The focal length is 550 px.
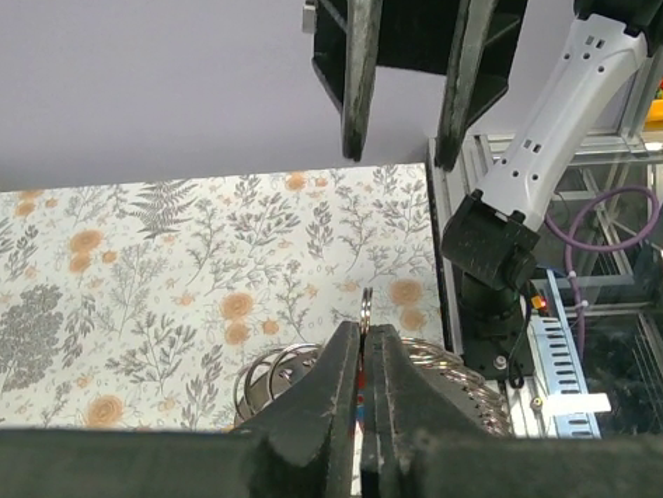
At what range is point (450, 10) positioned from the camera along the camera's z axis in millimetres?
187

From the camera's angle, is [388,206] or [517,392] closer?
[517,392]

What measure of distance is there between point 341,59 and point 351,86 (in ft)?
0.182

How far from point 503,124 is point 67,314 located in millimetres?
661

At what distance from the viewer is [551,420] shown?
0.514m

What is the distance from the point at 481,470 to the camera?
0.031 metres

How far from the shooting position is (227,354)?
24.42 inches

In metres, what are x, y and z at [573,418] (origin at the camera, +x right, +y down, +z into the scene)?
(0.238, 0.167, 0.512)

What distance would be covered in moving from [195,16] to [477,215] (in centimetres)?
45.5

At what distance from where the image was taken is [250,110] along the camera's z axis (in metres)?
0.811

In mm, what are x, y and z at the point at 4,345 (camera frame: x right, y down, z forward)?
(-389, 116, 673)

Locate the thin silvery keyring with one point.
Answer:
(366,299)

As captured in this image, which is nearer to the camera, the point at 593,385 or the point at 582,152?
the point at 593,385

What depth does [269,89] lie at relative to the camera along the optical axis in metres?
0.785

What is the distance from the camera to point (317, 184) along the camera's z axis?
79.9 cm

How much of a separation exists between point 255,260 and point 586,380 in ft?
1.372

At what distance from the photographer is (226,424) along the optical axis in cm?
56.2

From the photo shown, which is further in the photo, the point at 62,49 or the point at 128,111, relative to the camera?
the point at 128,111
